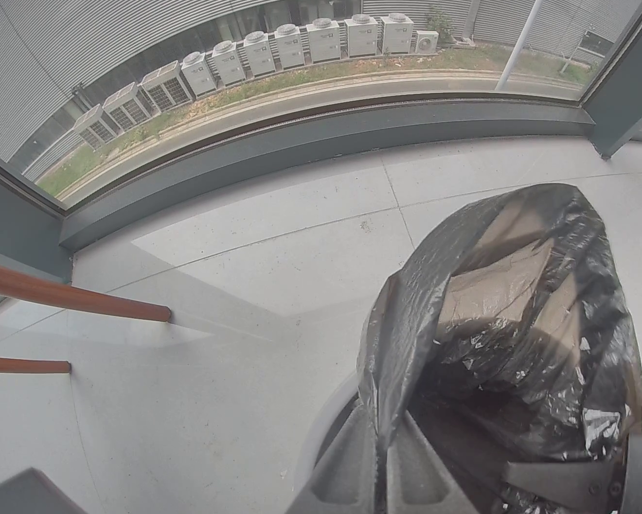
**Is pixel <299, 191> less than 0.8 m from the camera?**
Yes

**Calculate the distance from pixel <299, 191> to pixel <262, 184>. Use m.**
0.08 m

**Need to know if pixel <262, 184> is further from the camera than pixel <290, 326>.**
Yes

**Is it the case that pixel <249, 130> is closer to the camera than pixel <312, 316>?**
No

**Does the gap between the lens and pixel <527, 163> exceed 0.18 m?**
Yes

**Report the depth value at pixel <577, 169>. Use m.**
0.42 m

